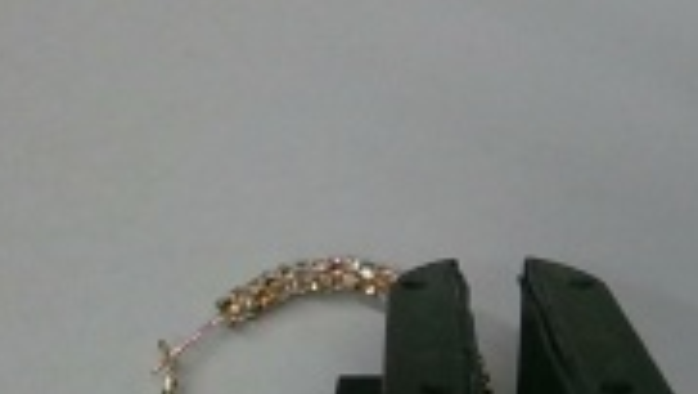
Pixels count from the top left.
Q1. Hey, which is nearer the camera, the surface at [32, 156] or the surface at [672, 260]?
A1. the surface at [672, 260]

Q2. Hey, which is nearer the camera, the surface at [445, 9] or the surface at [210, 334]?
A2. the surface at [210, 334]

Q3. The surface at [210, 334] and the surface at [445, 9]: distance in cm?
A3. 6.9 cm

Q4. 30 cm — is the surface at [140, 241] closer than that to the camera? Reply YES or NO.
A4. YES

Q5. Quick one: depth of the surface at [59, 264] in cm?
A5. 13.0 cm

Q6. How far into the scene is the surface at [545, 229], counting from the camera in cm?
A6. 12.3 cm

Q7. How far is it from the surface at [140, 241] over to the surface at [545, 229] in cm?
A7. 6.1 cm

